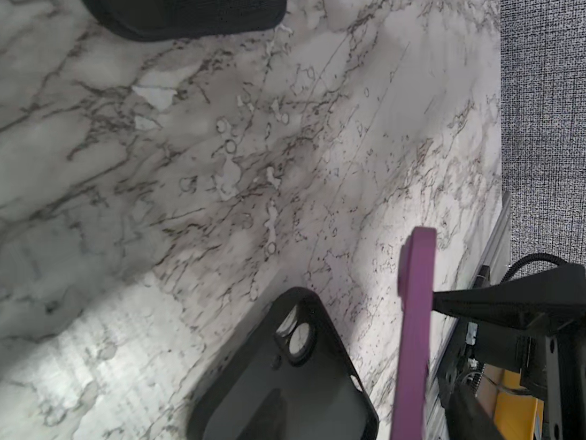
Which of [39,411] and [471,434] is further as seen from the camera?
[39,411]

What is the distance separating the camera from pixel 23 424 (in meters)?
0.112

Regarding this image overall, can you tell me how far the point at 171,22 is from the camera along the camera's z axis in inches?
4.59

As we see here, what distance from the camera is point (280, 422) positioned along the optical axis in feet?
0.308

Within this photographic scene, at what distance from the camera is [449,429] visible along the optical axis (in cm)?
8.6

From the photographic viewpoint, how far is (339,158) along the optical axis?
20.3cm

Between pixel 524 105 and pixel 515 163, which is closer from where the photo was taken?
pixel 524 105

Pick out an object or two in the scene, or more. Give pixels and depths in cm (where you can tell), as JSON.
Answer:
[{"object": "phone", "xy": [411, 373], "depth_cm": 8.5}, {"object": "case", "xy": [293, 401]}]

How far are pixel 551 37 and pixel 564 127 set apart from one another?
136mm

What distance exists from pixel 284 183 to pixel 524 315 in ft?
0.426

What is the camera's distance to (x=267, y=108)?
0.160 metres

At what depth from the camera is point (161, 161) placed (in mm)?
130

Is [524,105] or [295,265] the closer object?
[295,265]

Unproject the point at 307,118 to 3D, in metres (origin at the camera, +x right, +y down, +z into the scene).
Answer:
(0.009, -0.048, 0.179)

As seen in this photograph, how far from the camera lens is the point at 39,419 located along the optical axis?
4.51 inches

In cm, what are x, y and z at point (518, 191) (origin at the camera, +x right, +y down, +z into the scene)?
(42.3, -4.8, 60.2)

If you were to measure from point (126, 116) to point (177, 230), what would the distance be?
1.50 inches

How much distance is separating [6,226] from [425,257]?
10.8 centimetres
